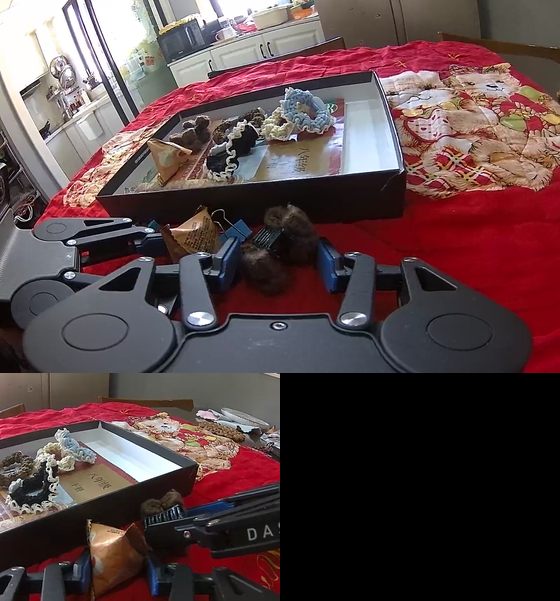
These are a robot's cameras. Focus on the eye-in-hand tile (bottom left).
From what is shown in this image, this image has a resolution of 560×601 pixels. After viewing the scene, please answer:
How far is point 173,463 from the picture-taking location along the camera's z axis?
270mm

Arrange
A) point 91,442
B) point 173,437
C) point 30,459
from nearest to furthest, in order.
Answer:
point 30,459, point 91,442, point 173,437

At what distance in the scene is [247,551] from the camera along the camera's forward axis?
4.13 inches

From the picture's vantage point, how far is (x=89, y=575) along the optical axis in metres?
0.119

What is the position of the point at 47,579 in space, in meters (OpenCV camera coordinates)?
(-0.040, 0.040, 0.082)

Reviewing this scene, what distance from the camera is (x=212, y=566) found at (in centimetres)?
16.7

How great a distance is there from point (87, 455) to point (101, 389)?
4.565ft

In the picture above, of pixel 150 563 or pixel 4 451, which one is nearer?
pixel 150 563

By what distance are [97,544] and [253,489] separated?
139mm

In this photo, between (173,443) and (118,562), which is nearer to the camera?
(118,562)

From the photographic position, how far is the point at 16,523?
0.175 meters

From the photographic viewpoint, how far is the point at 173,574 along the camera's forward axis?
10.4 cm

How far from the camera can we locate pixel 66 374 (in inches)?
49.28

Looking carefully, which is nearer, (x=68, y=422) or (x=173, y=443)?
(x=173, y=443)

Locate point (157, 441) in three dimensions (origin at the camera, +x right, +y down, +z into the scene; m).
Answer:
(0.036, -0.090, 0.418)

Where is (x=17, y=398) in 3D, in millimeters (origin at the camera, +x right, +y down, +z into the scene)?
(-745, -568, 1118)

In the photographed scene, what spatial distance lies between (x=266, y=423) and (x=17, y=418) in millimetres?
877

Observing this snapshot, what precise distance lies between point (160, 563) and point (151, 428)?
40.3 centimetres

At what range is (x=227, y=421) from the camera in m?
0.687

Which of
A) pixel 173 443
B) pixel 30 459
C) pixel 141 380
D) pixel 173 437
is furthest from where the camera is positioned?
pixel 141 380

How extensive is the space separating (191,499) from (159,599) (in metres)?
0.139

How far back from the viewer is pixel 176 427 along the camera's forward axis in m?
0.514

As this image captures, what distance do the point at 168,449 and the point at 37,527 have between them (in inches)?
7.53
